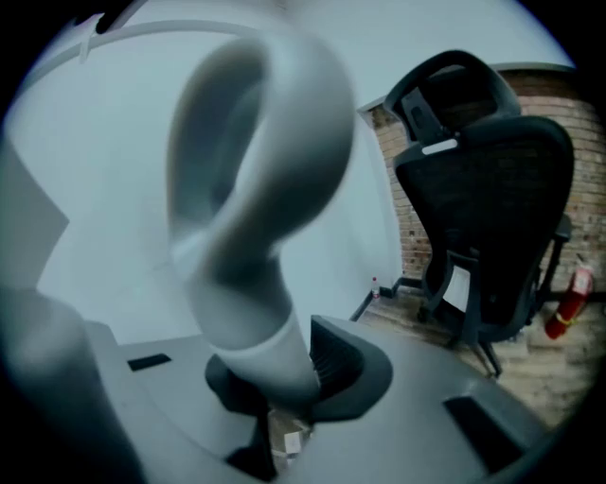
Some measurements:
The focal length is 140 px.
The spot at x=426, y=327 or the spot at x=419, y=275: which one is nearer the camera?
It looks like the spot at x=426, y=327 is nearer.
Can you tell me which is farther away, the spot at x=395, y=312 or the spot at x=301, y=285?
The spot at x=395, y=312 sits farther back.
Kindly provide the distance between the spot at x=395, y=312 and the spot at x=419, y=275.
The distance is about 387 millimetres.
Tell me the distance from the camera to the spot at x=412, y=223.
It's roughly 900 millimetres from the lens.
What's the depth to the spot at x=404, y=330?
752 millimetres.
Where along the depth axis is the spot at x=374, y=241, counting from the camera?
952 millimetres or so.
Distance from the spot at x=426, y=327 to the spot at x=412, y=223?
It comes to 735 millimetres.
